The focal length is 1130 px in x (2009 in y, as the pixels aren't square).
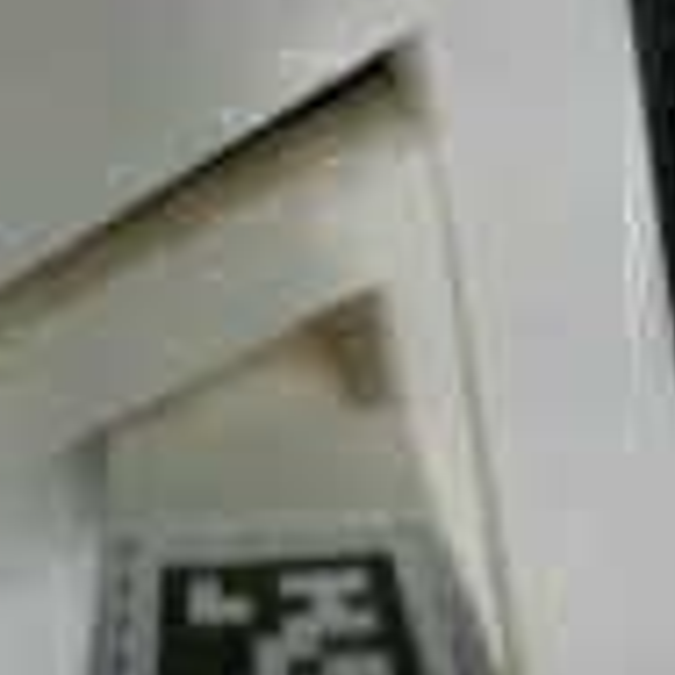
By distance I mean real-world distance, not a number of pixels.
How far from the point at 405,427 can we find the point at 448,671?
4.3 centimetres

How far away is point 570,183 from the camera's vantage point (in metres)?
0.121

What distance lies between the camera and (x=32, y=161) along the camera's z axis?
0.112 metres

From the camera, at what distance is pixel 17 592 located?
0.475ft

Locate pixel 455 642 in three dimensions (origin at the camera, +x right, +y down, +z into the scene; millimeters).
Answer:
(9, 13, 84)

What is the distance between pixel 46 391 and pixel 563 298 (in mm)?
55

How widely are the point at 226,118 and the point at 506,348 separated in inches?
1.29

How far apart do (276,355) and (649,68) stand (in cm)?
5.3

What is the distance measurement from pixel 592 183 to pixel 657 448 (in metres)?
0.018

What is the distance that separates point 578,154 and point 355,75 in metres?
0.024

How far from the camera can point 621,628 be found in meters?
0.129

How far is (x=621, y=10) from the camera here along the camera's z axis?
11.9 centimetres

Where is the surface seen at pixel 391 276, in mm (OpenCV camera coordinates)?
(6, -4, 119)

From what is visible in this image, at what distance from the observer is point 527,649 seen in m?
0.128

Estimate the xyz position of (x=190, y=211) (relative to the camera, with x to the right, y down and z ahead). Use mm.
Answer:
(-16, -7, 119)

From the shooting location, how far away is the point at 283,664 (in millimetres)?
81

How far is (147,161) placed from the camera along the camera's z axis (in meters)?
0.114

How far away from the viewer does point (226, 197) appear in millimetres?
119
